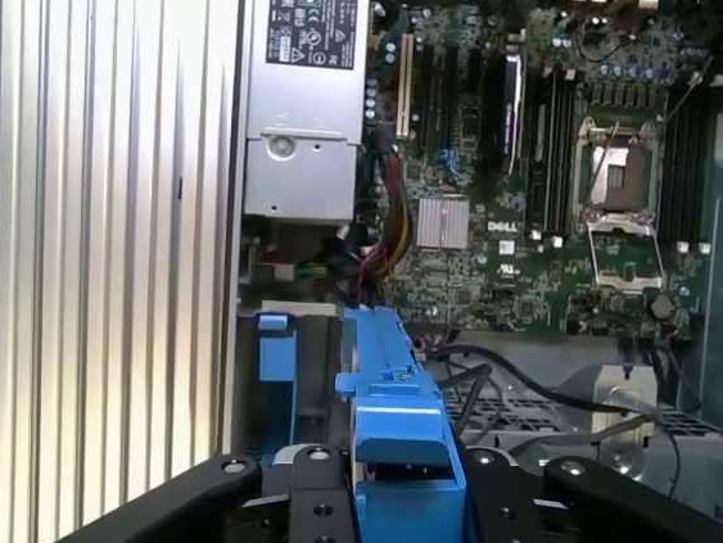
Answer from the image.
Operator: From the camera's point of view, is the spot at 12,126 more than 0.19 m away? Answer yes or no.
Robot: yes
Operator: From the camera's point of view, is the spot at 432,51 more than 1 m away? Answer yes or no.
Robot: no
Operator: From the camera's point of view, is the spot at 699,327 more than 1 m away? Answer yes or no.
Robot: no
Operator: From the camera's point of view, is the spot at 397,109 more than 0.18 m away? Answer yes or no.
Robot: yes
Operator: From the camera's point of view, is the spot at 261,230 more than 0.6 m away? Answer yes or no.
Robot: no
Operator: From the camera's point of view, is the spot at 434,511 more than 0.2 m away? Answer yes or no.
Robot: no
